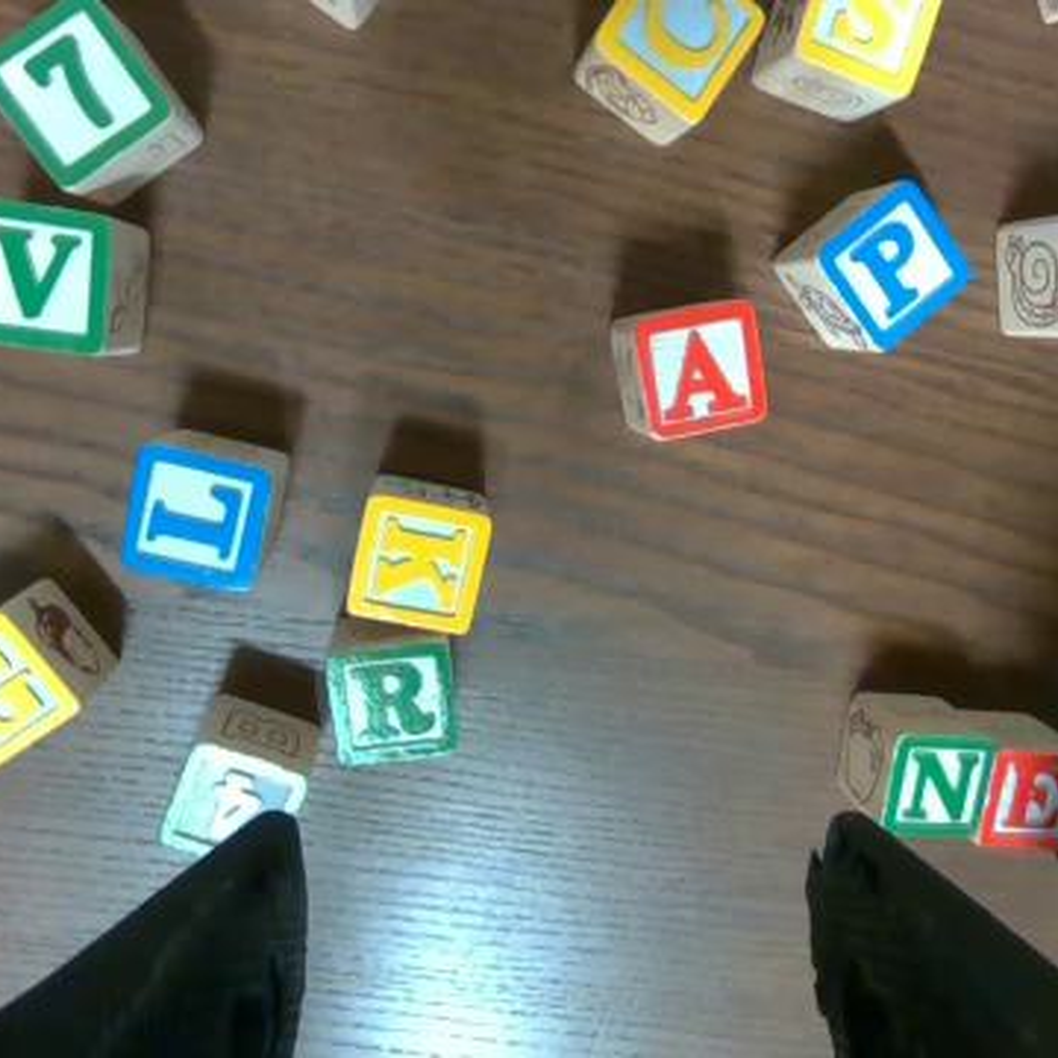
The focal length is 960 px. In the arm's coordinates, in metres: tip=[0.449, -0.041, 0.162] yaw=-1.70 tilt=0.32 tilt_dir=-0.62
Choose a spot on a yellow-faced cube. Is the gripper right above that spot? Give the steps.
Yellow-faced cube: at (421, 548)
Where the gripper would land: (458, 568)
Gap right in the picture ≈ -0.009 m
Gap up in the picture ≈ 0.005 m
Picture right, in the arm's axes = (cos(yaw), sin(yaw)) = (cos(-1.70), sin(-1.70)) = (-0.129, -0.992)
Picture up, in the arm's axes = (-sin(yaw), cos(yaw)) = (0.992, -0.129)
Move = gap right × picture right + gap up × picture up = -0.009 × (-0.129, -0.992) + 0.005 × (0.992, -0.129) = (0.006, 0.008) m
Goal = tip + move = (0.449, -0.041) + (0.006, 0.008) = (0.455, -0.033) m
Distance to move = √(0.006² + 0.008²) = 0.010 m
Lined up (within 0.02 m)? 0.010 < 0.02, so yes
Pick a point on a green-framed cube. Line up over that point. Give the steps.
Green-framed cube: at (57, 263)
Where the gripper would land: (458, 568)
Gap right in the picture ≈ -0.086 m
Gap up in the picture ≈ 0.070 m
Picture right, in the arm's axes = (cos(yaw), sin(yaw)) = (cos(-1.70), sin(-1.70)) = (-0.129, -0.992)
Picture up, in the arm's axes = (-sin(yaw), cos(yaw)) = (0.992, -0.129)
Move = gap right × picture right + gap up × picture up = -0.086 × (-0.129, -0.992) + 0.070 × (0.992, -0.129) = (0.081, 0.076) m
Goal = tip + move = (0.449, -0.041) + (0.081, 0.076) = (0.530, 0.035) m
Distance to move = √(0.081² + 0.076²) = 0.111 m
Already lined up (within 0.02 m)? 0.111 ≥ 0.02, so no
